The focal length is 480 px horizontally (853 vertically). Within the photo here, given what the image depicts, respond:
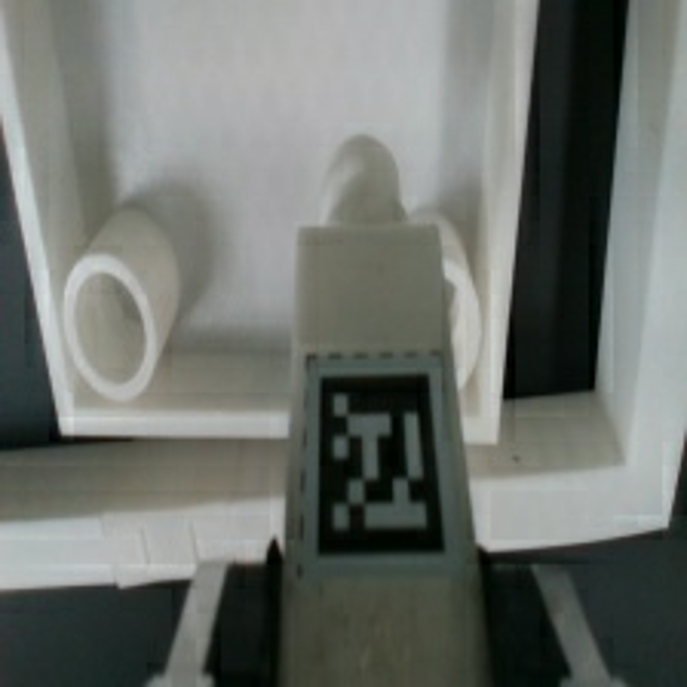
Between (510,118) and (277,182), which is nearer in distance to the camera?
(510,118)

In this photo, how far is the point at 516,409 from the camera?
0.655 ft

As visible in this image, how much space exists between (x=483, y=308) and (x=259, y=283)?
0.087 m

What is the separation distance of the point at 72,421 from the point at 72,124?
66mm

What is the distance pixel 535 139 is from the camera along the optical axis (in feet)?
0.573

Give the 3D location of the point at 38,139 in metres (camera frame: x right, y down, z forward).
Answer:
(-0.106, -0.038, 0.166)

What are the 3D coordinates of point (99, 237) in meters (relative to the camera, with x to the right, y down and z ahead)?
(-0.093, -0.021, 0.181)

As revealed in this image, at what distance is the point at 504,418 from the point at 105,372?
15.8 cm

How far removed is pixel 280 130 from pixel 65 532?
12.8cm

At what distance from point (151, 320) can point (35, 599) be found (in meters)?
0.135

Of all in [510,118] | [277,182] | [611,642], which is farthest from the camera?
[611,642]

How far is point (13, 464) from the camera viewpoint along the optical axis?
0.698 feet

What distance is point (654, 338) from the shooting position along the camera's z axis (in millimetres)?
163

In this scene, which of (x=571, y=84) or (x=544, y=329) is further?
(x=544, y=329)

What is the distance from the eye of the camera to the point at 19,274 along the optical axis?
0.650ft

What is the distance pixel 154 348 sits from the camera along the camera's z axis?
18.1 centimetres

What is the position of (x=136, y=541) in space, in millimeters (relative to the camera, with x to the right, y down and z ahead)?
(-87, 47, 199)

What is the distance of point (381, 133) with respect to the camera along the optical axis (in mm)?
176

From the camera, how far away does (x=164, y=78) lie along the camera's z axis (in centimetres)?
17.4

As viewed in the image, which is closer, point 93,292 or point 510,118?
point 510,118

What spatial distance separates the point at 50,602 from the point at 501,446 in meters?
0.224

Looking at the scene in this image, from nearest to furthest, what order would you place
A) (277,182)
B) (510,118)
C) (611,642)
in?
(510,118) → (277,182) → (611,642)

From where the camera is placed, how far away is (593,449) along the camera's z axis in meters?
0.183
